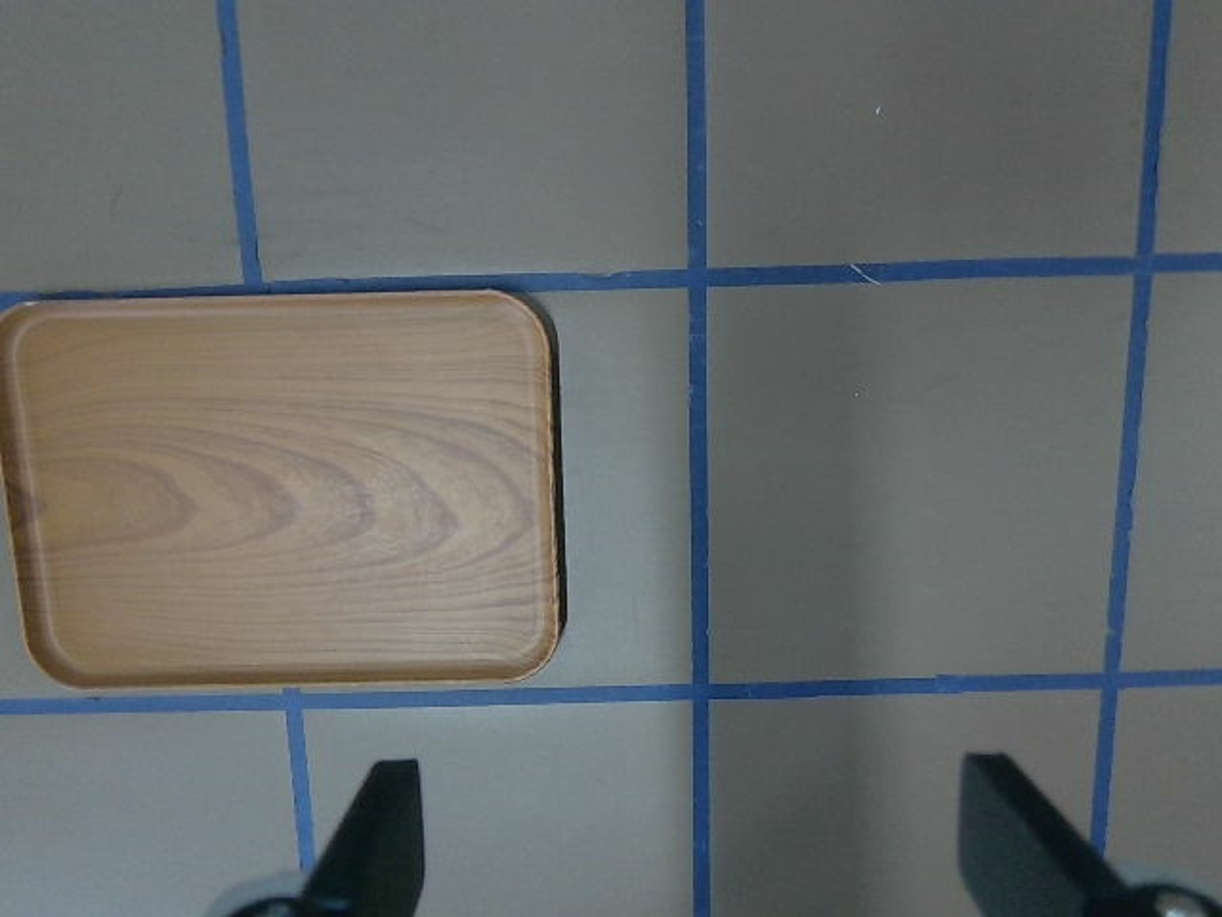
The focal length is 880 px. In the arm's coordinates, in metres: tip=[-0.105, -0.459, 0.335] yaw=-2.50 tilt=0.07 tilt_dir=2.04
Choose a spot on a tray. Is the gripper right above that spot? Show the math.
Tray: pixel (264, 488)
Where the gripper would land: (644, 460)
Offset right in the picture ≈ -0.217 m
Offset up in the picture ≈ -0.014 m
Picture right, in the arm's axes = (cos(yaw), sin(yaw)) = (cos(-2.50), sin(-2.50)) = (-0.801, -0.598)
Picture up, in the arm's axes = (-sin(yaw), cos(yaw)) = (0.598, -0.801)
Move = offset right * picture right + offset up * picture up = -0.217 * (-0.801, -0.598) + (-0.014) * (0.598, -0.801) = (0.165, 0.141) m
Target = tip + move = (-0.105, -0.459) + (0.165, 0.141) = (0.060, -0.318) m
Distance to move = sqrt(0.165^2 + 0.141^2) = 0.217 m
Lined up (within 0.02 m)? 0.217 >= 0.02, so no
